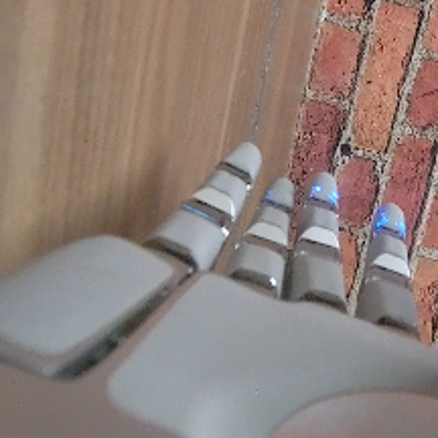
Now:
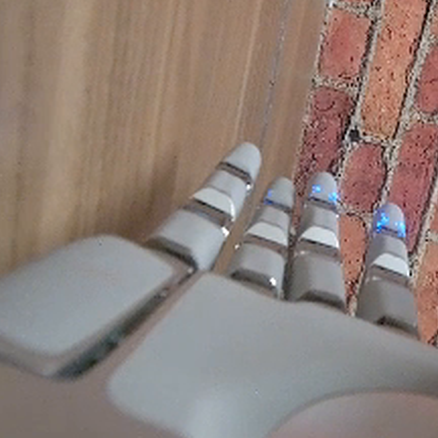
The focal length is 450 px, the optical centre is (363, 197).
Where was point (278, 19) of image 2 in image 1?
[264, 42]
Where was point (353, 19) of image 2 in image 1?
[345, 33]
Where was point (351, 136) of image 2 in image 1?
[342, 151]
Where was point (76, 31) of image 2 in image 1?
[31, 94]
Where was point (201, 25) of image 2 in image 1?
[177, 63]
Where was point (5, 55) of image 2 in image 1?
out of view
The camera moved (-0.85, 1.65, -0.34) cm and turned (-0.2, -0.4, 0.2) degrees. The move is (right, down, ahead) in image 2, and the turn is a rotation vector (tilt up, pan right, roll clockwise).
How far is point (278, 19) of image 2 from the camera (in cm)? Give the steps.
In image 1: (264, 42)
Lens distortion: small, but non-square pixels can throw off triangulation
Estimated depth ≈ 34.7 cm
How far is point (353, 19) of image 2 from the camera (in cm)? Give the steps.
In image 1: (345, 33)
Lens distortion: small, but non-square pixels can throw off triangulation
Estimated depth ≈ 61.8 cm
